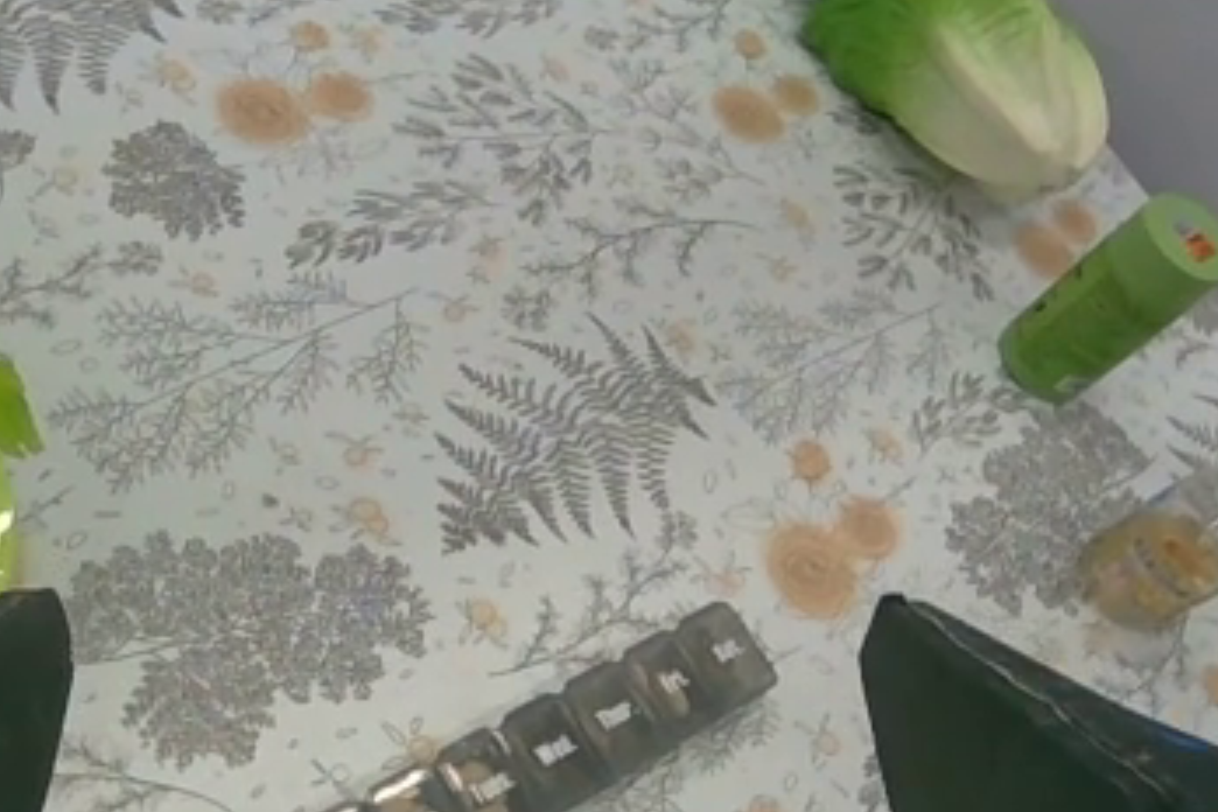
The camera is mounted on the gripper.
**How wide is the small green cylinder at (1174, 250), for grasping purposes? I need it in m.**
about 0.047m

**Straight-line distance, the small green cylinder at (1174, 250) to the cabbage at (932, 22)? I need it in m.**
about 0.175m

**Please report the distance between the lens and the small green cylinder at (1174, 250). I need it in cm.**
about 60.3cm

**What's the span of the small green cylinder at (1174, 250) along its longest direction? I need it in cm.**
about 11.6cm

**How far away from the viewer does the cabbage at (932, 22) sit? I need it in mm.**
about 693mm

